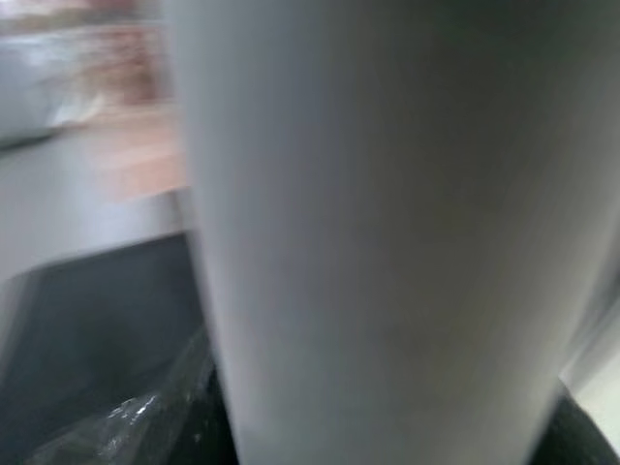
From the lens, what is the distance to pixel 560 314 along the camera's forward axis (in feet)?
0.181

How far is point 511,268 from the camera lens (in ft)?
0.163

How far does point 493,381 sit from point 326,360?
0.025 meters

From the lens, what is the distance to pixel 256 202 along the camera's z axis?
1.93 inches

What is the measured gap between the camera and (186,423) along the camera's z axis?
0.061 metres

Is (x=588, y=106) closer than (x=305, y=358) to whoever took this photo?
Yes

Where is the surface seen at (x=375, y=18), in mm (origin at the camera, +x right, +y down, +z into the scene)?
(6, -21, 39)

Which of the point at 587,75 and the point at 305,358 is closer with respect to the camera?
the point at 587,75

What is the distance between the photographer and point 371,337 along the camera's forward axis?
0.055 m

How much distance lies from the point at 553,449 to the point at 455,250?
39mm

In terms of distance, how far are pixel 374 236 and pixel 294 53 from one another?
23 mm

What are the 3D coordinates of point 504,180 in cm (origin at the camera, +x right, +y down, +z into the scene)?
(2.2, -0.5, 4.4)

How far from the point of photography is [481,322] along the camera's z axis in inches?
2.07

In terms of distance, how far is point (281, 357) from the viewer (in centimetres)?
6.1

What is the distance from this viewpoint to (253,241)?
0.170ft

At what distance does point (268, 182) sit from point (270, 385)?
0.035m

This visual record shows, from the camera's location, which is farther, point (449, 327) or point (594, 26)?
point (449, 327)

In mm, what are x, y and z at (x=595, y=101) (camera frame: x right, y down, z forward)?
(25, -11, 34)

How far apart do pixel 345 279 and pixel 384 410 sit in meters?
0.025

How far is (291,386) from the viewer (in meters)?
0.063

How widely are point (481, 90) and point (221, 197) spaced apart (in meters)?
0.032
